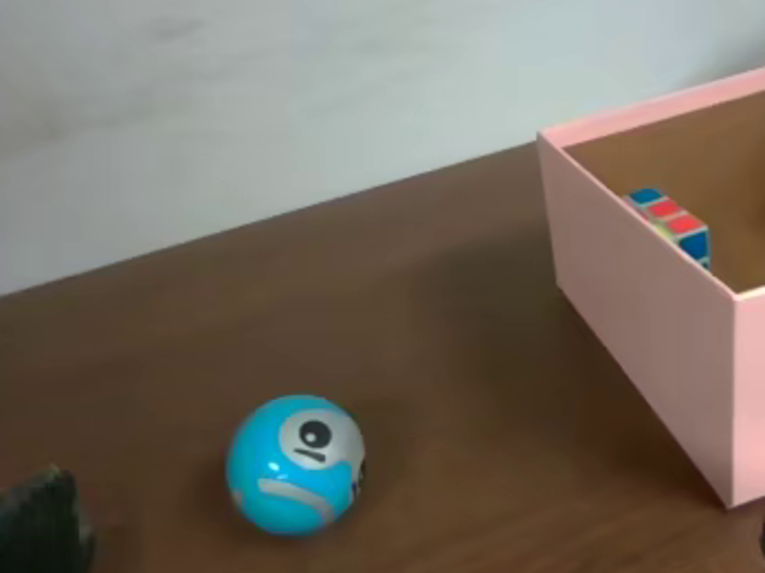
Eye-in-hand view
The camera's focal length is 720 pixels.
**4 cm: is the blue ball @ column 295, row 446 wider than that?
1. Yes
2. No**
1

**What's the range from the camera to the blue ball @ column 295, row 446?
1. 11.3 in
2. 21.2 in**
1

